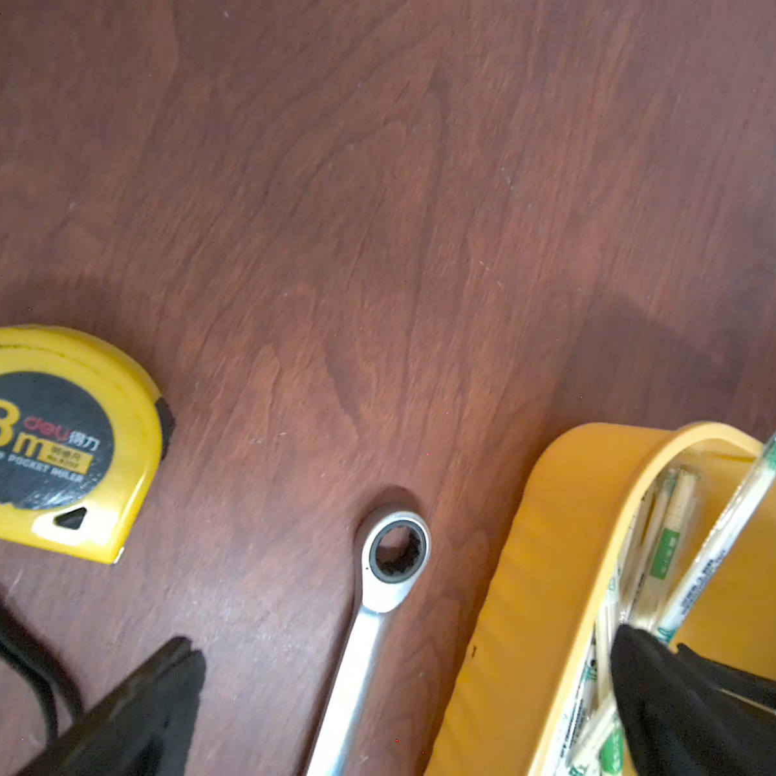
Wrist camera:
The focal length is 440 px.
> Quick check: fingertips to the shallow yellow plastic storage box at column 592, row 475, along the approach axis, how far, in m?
About 0.086 meters.
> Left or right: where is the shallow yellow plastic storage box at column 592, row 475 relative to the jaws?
Right.
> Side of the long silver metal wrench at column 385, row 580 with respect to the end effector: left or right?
Left.
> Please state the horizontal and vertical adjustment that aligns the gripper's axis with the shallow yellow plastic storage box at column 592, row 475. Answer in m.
0.074 meters right; 0.023 meters down.
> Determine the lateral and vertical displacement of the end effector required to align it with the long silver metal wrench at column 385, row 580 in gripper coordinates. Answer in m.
0.012 meters left; 0.057 meters down.
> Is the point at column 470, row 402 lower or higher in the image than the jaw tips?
Higher.
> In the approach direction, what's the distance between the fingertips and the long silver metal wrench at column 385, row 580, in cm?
About 6.5 centimeters.
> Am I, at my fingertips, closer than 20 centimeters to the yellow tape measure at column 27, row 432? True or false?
True.
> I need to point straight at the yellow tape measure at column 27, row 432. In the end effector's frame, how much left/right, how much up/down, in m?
0.100 meters left; 0.029 meters up.
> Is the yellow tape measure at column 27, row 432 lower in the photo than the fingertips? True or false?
False.
